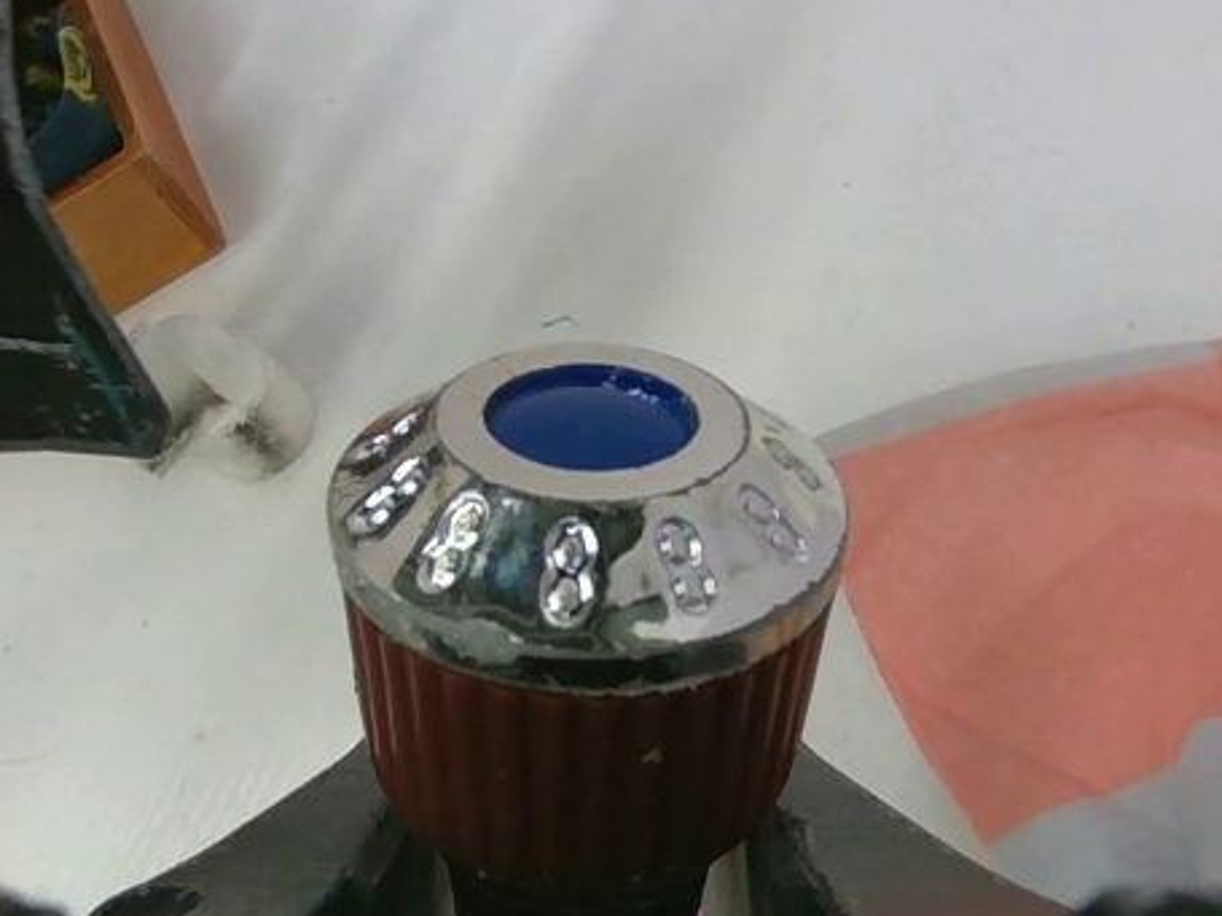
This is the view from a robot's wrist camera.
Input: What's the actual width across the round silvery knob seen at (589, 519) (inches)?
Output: roughly 1.3 inches
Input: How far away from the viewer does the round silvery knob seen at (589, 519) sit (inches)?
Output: Around 3.0 inches.
